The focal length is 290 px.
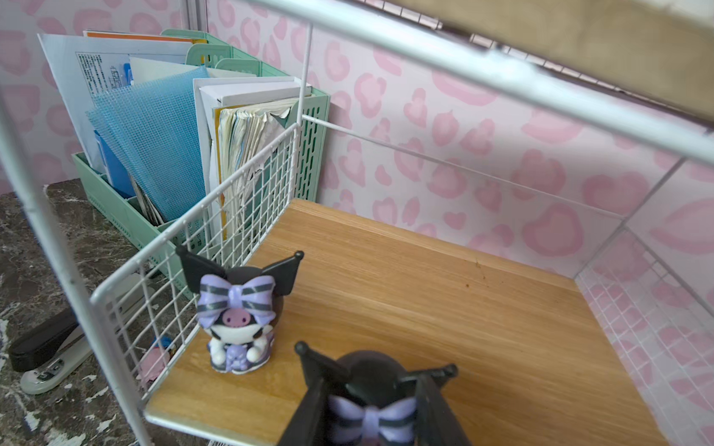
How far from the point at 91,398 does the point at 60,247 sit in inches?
15.23

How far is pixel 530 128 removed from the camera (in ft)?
1.16

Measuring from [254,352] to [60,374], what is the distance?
370 millimetres

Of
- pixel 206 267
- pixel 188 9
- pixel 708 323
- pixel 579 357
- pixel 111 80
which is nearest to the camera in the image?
pixel 206 267

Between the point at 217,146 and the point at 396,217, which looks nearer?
the point at 217,146

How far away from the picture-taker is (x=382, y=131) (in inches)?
18.95

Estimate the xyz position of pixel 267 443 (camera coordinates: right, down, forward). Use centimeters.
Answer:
(-4.1, 9.6, 13.2)

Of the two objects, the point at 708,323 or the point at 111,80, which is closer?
the point at 708,323

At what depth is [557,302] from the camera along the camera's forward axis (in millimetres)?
244

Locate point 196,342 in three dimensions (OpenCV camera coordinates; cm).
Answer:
(-8.7, 6.1, 15.8)

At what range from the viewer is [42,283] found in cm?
42.4

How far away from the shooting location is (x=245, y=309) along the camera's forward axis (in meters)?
0.12

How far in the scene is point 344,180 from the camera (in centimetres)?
56.9

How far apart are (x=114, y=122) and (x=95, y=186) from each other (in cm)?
20.0

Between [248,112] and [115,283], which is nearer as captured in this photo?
[115,283]

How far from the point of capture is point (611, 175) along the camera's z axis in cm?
32.1

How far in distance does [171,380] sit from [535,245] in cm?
43.0

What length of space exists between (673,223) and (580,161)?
0.11 m

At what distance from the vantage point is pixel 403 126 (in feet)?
1.50

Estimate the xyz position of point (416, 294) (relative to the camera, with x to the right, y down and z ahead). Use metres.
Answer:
(0.047, 0.052, 0.219)

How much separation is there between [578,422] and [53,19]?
852 millimetres

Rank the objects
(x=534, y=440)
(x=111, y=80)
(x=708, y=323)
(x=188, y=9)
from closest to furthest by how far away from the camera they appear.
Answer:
(x=534, y=440) → (x=708, y=323) → (x=111, y=80) → (x=188, y=9)

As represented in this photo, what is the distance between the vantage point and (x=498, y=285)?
246 mm
